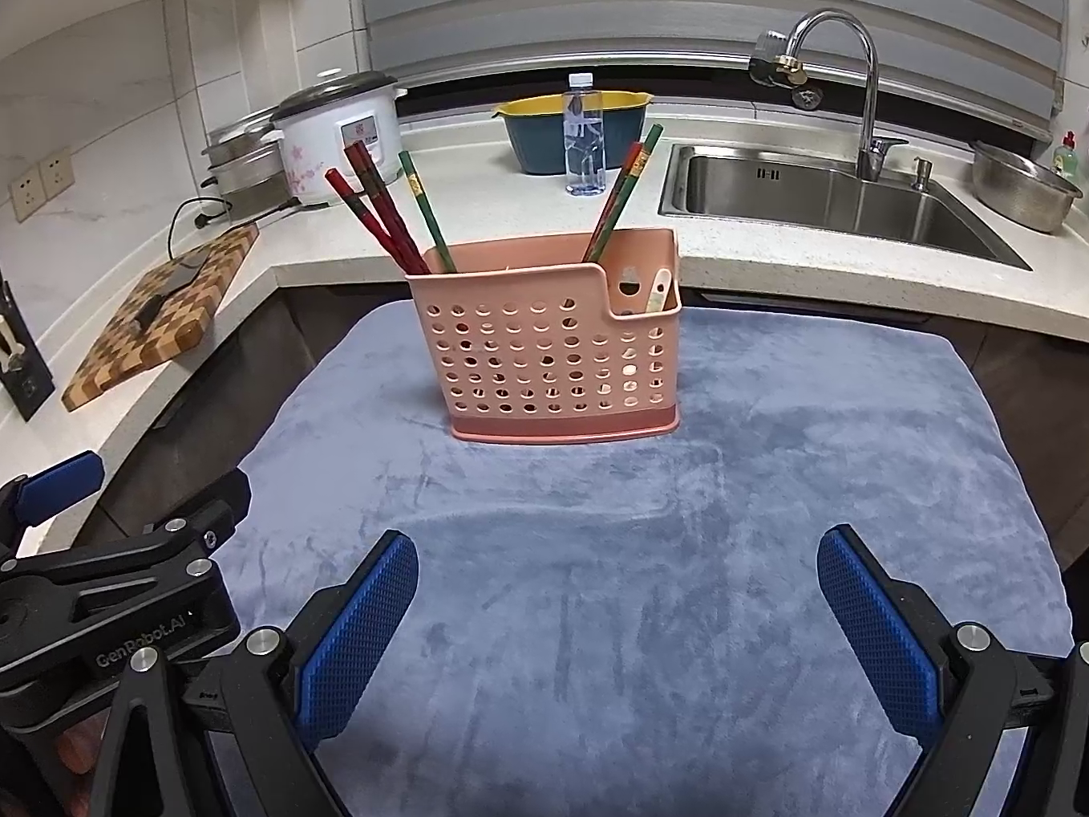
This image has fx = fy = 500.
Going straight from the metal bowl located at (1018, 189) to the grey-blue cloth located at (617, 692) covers 40.8 inches.
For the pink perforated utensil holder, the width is 7.0 inches.
